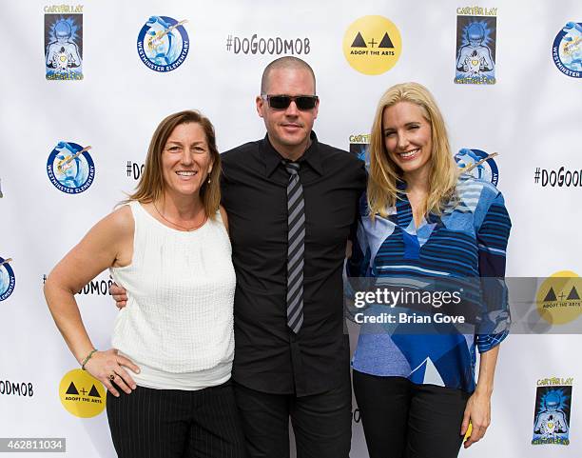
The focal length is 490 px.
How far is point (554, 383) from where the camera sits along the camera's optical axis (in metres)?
2.20

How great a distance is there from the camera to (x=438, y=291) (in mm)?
1410

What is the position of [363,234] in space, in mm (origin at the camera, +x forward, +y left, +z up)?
(1562, -231, -18)

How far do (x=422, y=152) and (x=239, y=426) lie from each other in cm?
97

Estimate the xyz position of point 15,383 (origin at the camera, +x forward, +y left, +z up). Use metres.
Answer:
(2.13, 1.19, -0.67)

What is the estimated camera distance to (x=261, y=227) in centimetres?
149

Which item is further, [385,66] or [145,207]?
[385,66]

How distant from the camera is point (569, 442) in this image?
224 centimetres

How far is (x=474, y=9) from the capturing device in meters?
2.02

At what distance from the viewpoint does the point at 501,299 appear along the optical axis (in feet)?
4.75

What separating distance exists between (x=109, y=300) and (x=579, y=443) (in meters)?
2.20

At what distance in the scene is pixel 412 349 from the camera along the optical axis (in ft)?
4.63

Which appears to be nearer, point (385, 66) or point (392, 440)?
point (392, 440)

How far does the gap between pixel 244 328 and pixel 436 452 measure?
0.66 metres

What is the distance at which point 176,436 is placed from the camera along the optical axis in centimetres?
136

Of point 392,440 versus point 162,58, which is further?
point 162,58

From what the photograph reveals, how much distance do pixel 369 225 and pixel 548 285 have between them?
112 cm

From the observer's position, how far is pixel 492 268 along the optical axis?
1421 mm

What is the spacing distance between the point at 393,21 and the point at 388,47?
105 mm

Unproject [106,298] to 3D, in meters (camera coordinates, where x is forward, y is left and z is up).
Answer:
(2.12, 0.79, -0.30)

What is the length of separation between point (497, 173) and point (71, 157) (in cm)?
178
